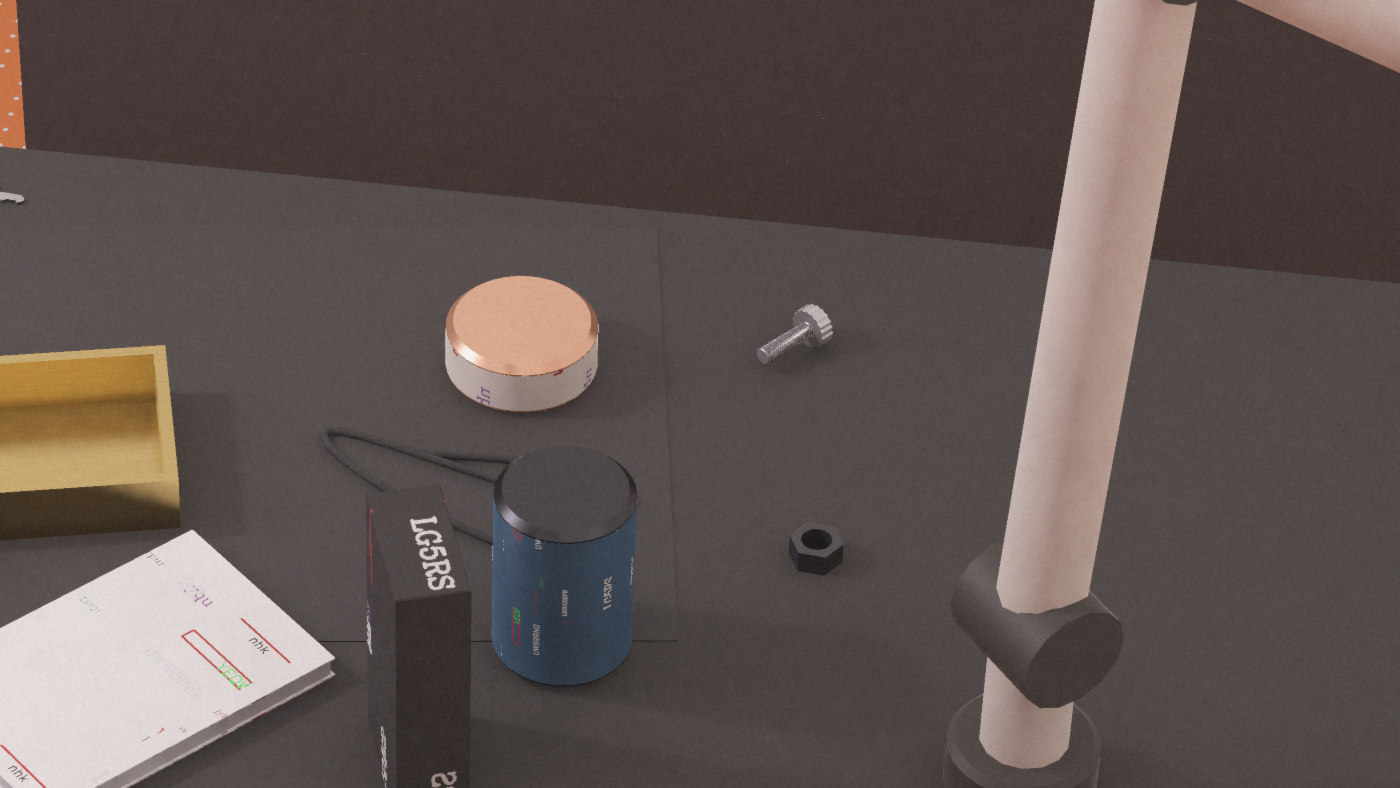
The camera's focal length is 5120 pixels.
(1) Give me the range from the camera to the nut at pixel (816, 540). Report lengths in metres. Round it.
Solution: Roughly 2.8 metres from the viewpoint.
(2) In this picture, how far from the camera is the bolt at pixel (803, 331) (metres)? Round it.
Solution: 2.9 metres from the camera.
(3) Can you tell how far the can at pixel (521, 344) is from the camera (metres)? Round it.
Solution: Around 2.8 metres.
